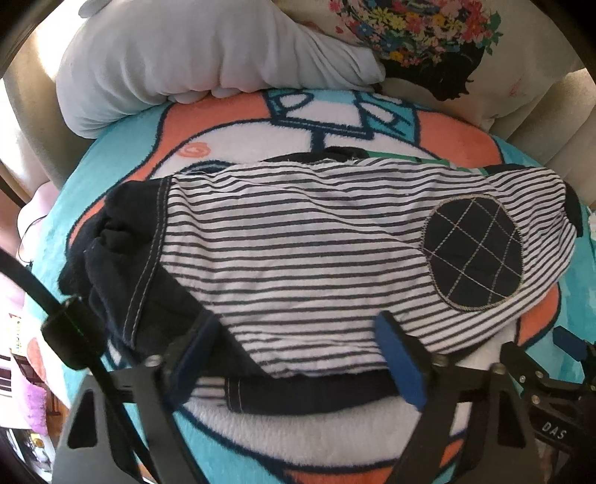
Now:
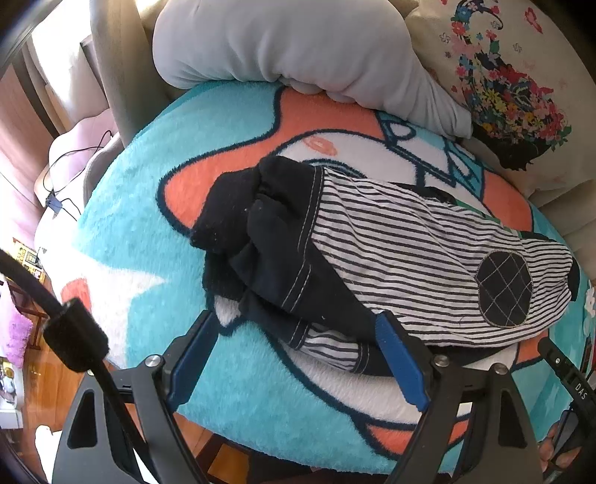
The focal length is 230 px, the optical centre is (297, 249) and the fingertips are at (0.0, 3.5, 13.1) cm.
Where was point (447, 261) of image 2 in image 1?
[356, 240]
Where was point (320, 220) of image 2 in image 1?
[168, 237]
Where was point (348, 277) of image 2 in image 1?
[206, 298]
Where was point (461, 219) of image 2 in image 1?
[376, 173]
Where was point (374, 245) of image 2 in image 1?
[238, 247]
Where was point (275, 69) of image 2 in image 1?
[148, 90]
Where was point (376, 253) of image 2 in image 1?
[240, 257]
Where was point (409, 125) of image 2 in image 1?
[305, 92]
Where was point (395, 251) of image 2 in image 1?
[269, 247]
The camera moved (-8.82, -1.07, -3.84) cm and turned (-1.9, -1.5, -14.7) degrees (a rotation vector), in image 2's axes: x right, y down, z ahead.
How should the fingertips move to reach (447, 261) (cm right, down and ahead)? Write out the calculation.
Match in image 1: (356, 240)
Lens distortion: too large to triangulate
Depth by eye ~ 16.7 cm
Right of the camera ~ 12.9 cm
Down from the camera ~ 1.0 cm
Offset = (right, down, depth) - fingertips = (12.9, 1.0, 16.7) - (0.0, 3.5, 13.1) = (12.9, -2.5, 3.6) cm
Is that point where the fingertips would close? no
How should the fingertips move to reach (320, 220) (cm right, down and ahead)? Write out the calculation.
Match in image 1: (168, 237)
Lens distortion: too large to triangulate
Depth by eye ~ 16.3 cm
Right of the camera = (x - centre x) * depth / focal length = (320 - 297) * 16.3 / 230 = 1.6 cm
Down from the camera = (y - centre y) * depth / focal length = (220 - 249) * 16.3 / 230 = -2.1 cm
Offset = (right, down, depth) - fingertips = (1.6, -2.1, 16.3) - (0.0, 3.5, 13.1) = (1.6, -5.6, 3.2) cm
Is that point where the fingertips would close? no
